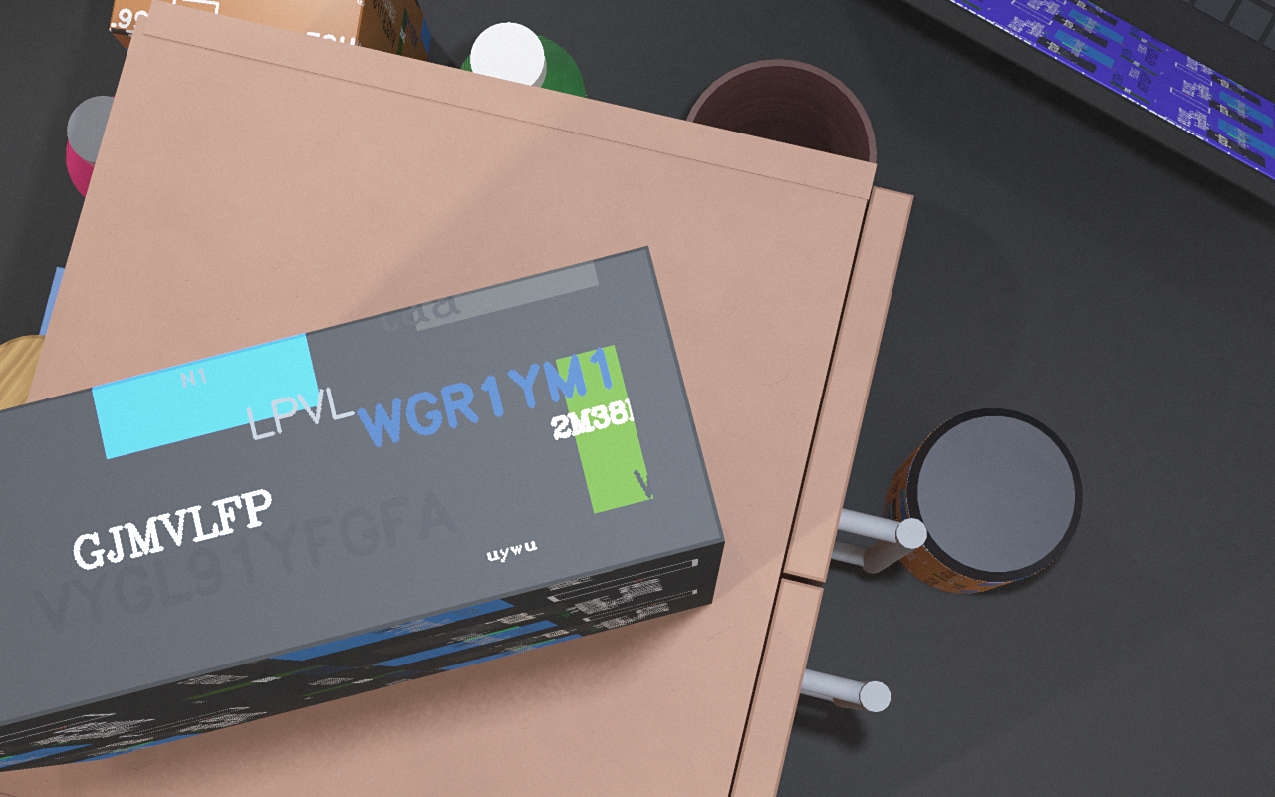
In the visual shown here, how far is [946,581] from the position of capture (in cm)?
87.9

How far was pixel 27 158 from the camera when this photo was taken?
38.49 inches

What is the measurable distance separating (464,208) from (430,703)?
165mm

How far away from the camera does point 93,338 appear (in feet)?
2.162

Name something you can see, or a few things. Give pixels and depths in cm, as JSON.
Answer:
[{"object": "can", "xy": [987, 500], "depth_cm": 83.0}]

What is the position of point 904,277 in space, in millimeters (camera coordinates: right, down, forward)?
(130, -59, 956)

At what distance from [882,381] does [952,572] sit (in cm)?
14.1

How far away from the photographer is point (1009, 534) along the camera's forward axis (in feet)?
2.715

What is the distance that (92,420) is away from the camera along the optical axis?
1.216 ft

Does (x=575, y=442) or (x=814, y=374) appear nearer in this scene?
(x=575, y=442)

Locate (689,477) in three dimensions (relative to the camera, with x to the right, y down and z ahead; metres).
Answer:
(0.010, 0.015, 0.366)

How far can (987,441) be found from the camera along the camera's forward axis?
0.833 meters

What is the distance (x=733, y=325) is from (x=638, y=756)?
144mm

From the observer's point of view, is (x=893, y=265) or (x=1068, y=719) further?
(x=1068, y=719)

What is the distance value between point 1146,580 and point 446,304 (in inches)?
24.94

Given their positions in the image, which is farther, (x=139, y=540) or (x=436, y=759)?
(x=436, y=759)

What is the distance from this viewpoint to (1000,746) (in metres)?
0.923

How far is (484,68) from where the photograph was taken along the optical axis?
2.620 ft
